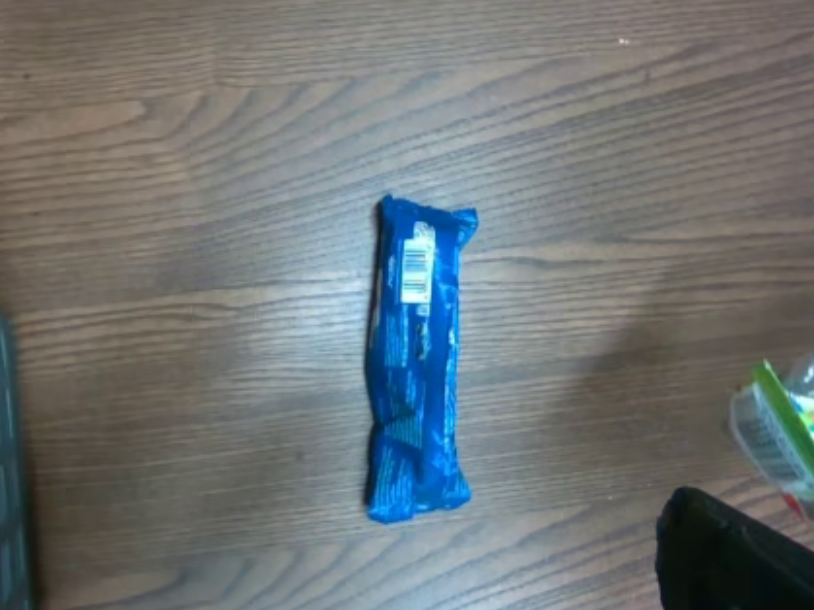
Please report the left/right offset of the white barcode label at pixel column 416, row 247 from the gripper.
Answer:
right 0.058m
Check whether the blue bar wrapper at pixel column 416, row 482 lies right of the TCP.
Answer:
yes
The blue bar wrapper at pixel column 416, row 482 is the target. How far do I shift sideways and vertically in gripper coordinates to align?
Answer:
right 0.058m and down 0.185m
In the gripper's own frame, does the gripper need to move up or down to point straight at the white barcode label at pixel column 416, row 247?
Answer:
down
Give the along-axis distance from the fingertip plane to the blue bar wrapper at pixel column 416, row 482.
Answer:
0.212m
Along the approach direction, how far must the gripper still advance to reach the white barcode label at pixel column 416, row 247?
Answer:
0.275m
